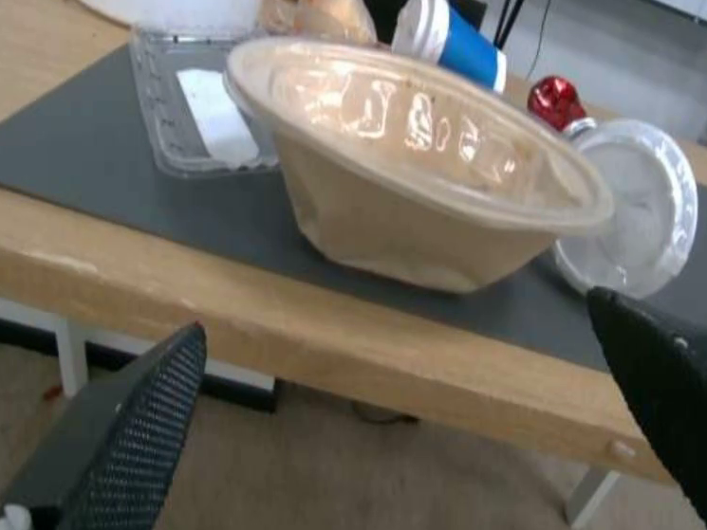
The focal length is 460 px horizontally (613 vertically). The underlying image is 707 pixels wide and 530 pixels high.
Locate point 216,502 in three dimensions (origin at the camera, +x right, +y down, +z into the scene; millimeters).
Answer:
(-276, 364, 927)

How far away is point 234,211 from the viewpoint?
0.837 ft

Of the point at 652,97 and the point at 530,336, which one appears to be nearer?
the point at 530,336

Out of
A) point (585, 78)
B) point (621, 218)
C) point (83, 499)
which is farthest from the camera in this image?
point (585, 78)

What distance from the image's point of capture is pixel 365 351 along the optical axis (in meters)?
0.207

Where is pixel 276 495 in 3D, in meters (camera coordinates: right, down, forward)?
(-0.162, 0.371, 0.977)

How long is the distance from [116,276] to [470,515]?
105.9cm

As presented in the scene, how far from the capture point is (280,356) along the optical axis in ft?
0.672

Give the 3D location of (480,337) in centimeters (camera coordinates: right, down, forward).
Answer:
(6.6, 2.8, 23.6)

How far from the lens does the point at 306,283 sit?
230 mm

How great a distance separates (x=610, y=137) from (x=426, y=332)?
5.85 inches

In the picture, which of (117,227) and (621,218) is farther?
(621,218)

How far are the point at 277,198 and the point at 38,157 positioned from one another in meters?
0.125

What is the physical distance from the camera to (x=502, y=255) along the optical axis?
224 mm

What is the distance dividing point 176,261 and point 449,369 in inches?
5.22

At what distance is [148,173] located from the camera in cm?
25.9

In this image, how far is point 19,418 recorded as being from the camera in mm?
933

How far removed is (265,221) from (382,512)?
88.5cm

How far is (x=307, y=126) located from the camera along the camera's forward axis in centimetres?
18.6

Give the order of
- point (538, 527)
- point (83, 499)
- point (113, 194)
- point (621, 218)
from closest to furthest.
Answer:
point (83, 499), point (113, 194), point (621, 218), point (538, 527)

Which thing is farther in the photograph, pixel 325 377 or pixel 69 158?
pixel 69 158

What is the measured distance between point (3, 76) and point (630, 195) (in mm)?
391

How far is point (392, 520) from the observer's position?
39.83 inches
